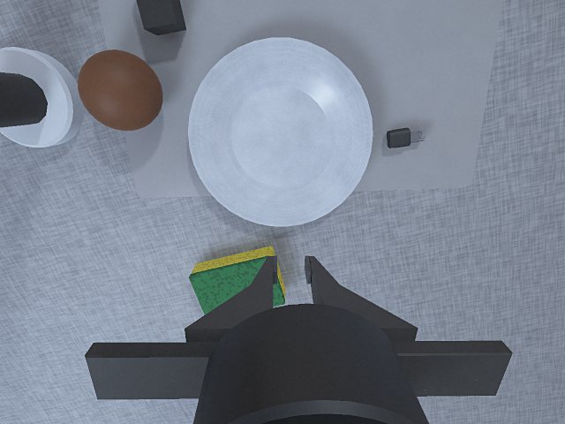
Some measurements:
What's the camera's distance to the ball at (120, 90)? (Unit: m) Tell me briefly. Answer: The estimated depth of the ball at (120, 90) from the camera is 0.247 meters.
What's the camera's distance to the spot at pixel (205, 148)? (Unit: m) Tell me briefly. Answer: The estimated depth of the spot at pixel (205, 148) from the camera is 0.308 meters.
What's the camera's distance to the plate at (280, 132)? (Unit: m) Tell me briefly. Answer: The estimated depth of the plate at (280, 132) from the camera is 0.313 meters.
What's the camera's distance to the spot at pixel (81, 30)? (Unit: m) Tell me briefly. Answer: The estimated depth of the spot at pixel (81, 30) from the camera is 0.290 meters.
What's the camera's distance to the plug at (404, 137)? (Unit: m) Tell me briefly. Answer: The estimated depth of the plug at (404, 137) from the camera is 0.304 meters.
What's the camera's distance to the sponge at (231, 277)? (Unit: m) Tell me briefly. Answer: The estimated depth of the sponge at (231, 277) from the camera is 0.340 meters.
